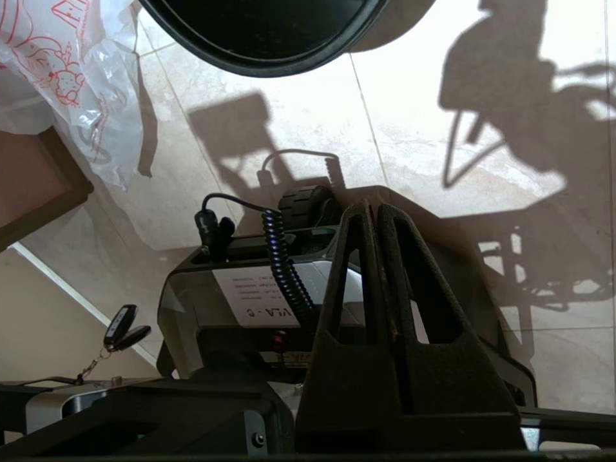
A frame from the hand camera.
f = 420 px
- less depth (pixel 544,323 vs pixel 58,341): Pixel 544,323
- less depth (pixel 257,343 vs pixel 114,294): Pixel 257,343
- less depth (pixel 118,219 vs pixel 39,296): Pixel 118,219
- distance from camera to pixel 549,205: 57.4cm
- pixel 39,296 distance from pixel 549,205: 114.4cm
